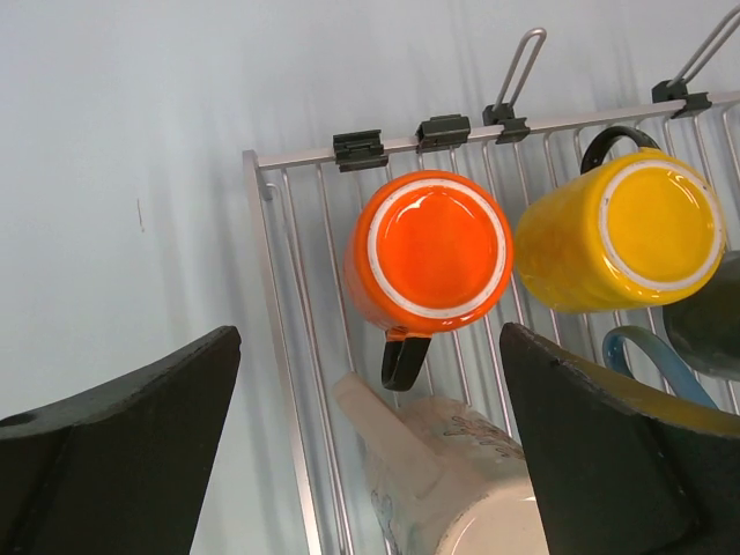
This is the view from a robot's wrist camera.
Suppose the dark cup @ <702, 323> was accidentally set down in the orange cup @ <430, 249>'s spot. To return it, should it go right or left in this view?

Right.

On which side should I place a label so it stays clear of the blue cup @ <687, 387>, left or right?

Left.

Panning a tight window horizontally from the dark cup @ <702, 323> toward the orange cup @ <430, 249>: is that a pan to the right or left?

Left.

